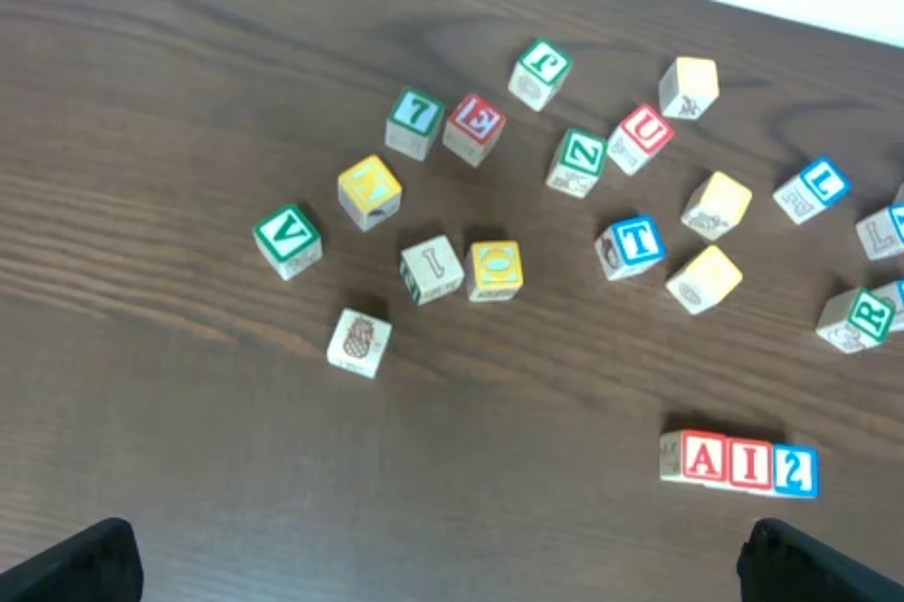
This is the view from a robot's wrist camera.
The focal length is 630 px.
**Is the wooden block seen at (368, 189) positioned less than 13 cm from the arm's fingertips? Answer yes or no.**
no

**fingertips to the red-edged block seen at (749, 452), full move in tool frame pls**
19.3 cm right / 16.1 cm down / 24.1 cm forward

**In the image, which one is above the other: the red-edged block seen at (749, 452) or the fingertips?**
the red-edged block seen at (749, 452)

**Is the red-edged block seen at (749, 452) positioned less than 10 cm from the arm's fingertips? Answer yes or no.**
no

